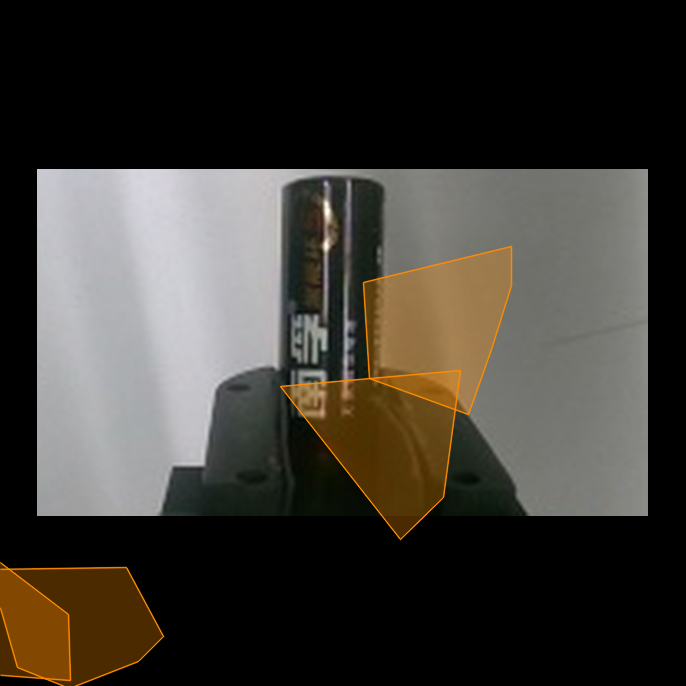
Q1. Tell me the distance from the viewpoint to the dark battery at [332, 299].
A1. 87 millimetres

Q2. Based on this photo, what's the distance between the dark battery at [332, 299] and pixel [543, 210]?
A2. 129 millimetres

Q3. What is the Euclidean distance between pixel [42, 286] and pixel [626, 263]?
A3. 155 millimetres

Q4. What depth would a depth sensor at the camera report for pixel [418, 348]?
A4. 197 millimetres

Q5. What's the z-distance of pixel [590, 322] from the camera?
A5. 204 millimetres

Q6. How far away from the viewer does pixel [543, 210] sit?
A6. 200 millimetres

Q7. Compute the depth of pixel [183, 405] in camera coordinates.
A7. 188 millimetres

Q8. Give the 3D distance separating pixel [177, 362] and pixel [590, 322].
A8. 112 millimetres

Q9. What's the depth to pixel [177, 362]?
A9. 187 millimetres

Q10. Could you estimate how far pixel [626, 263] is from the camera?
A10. 205 millimetres

